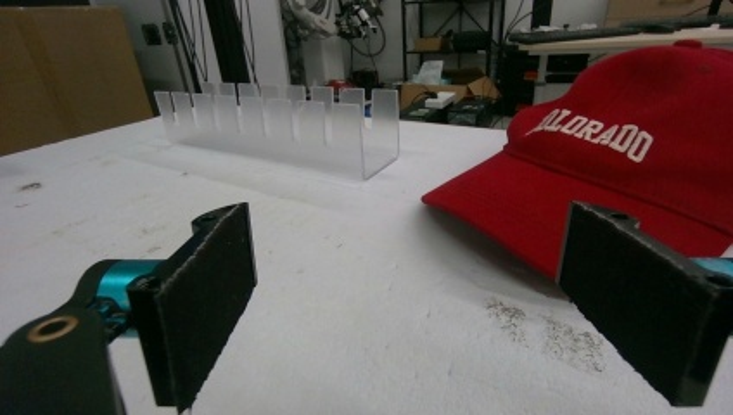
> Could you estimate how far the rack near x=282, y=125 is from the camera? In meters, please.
About 0.355 m.
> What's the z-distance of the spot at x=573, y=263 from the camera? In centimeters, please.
About 9.5 cm.
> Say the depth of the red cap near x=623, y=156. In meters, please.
About 0.212 m.
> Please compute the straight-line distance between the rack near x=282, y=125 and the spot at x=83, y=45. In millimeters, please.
About 1854 mm.
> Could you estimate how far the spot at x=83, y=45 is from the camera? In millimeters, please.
About 1647 mm.
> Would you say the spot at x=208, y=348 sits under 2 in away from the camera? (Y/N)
N.
